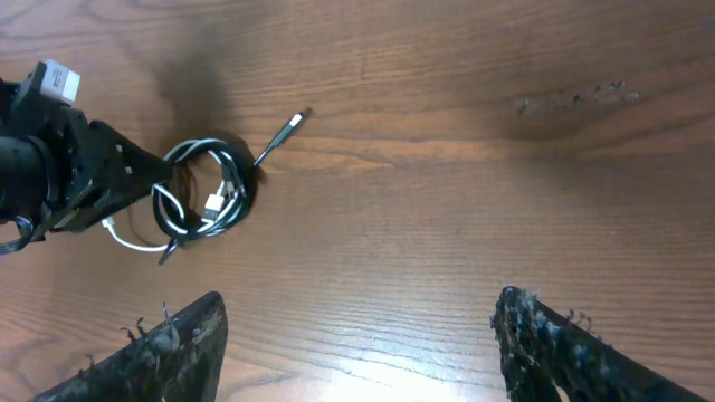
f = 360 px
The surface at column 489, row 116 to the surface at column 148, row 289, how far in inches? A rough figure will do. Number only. 15
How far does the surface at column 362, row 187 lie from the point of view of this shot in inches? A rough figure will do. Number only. 12
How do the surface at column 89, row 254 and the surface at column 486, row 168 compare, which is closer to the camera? surface at column 486, row 168
